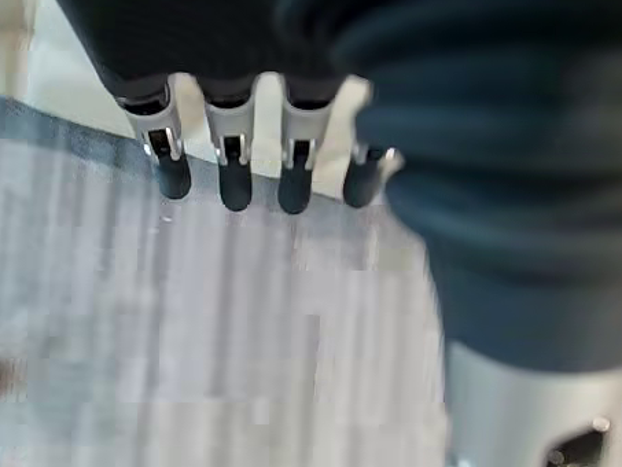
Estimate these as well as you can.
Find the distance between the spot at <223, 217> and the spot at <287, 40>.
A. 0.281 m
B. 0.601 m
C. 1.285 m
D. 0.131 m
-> B. 0.601 m
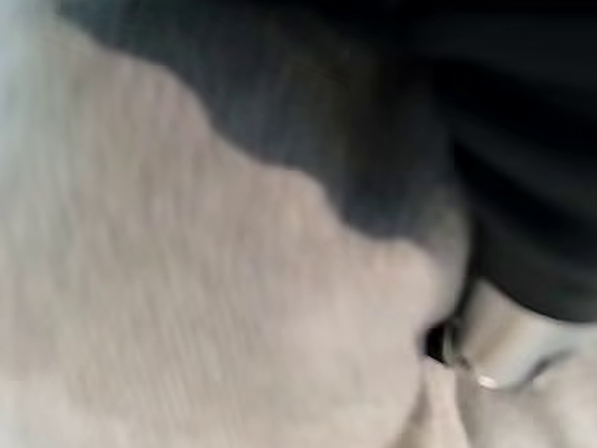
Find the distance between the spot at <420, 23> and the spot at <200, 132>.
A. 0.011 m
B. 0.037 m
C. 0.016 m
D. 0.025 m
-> B. 0.037 m
